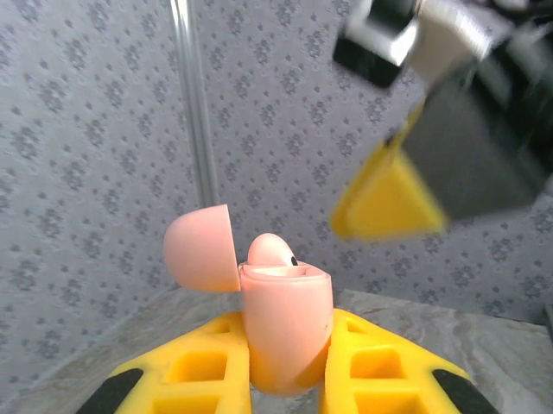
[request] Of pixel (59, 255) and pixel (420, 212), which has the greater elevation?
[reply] Pixel (420, 212) is higher.
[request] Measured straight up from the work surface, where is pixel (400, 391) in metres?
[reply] It's 0.344 metres up.
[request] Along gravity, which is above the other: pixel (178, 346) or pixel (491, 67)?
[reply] It's pixel (491, 67).
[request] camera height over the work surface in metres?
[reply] The camera is at 0.394 metres.
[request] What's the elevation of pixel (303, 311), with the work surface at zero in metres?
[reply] It's 0.351 metres up.
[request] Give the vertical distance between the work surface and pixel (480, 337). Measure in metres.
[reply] It's 0.000 metres up.
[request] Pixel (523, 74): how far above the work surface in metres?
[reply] It's 0.396 metres up.
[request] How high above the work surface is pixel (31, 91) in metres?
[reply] Its height is 0.432 metres.
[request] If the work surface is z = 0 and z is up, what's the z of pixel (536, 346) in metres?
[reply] It's 0.000 metres up.
